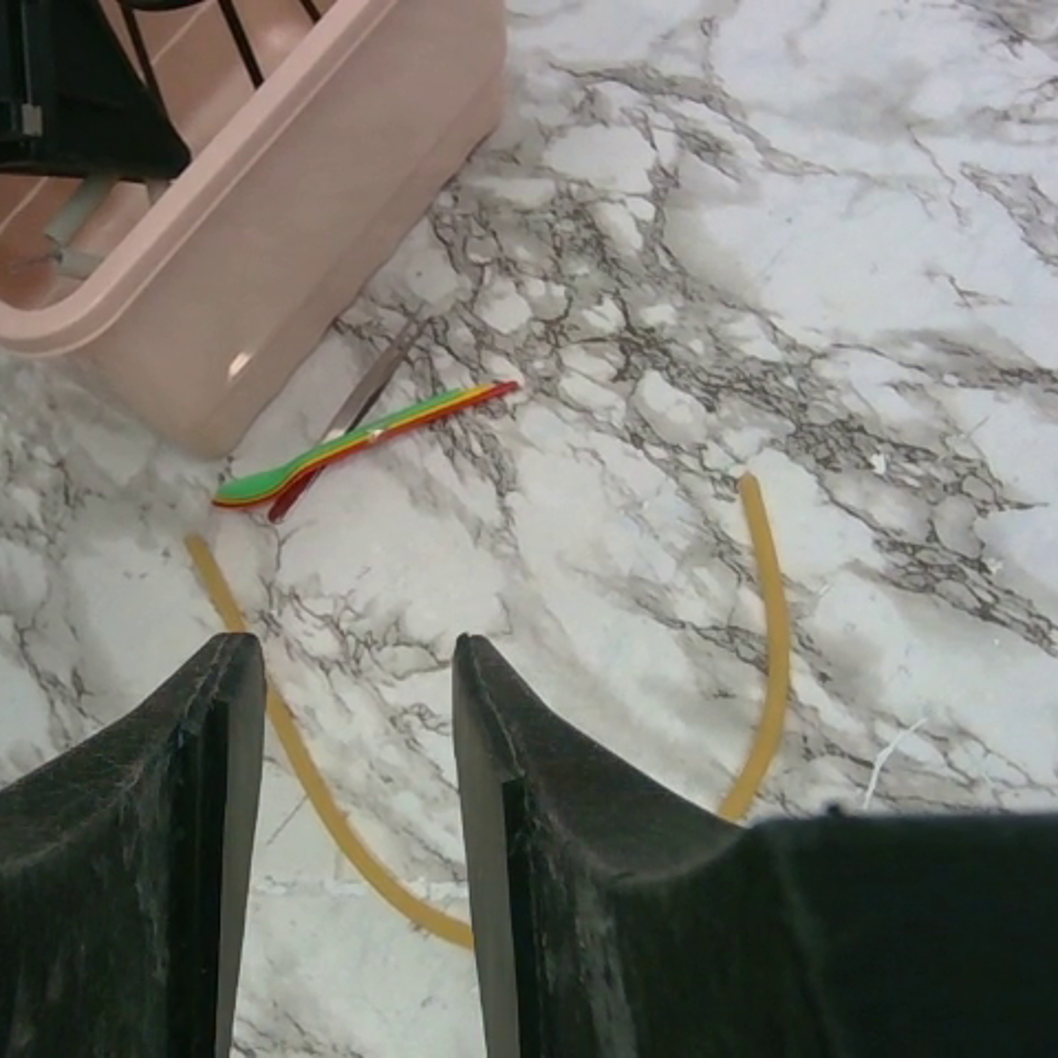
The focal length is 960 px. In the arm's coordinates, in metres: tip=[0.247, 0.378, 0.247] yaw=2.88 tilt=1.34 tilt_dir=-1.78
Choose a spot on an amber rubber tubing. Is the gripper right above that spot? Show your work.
Amber rubber tubing: pixel (400, 898)
Where the gripper would land: (526, 860)
Gap right in the picture ≈ -0.047 m
Gap up in the picture ≈ -0.011 m
Picture right, in the arm's axes = (cos(yaw), sin(yaw)) = (cos(2.88), sin(2.88)) = (-0.966, 0.259)
Picture up, in the arm's axes = (-sin(yaw), cos(yaw)) = (-0.259, -0.966)
Move = gap right × picture right + gap up × picture up = -0.047 × (-0.966, 0.259) + (-0.011) × (-0.259, -0.966) = (0.048, -0.002) m
Target = tip + move = (0.247, 0.378) + (0.048, -0.002) = (0.295, 0.376) m
Distance to move = √(0.048² + (-0.002)²) = 0.048 m
Lined up (within 0.02 m)? 0.048 ≥ 0.02, so no
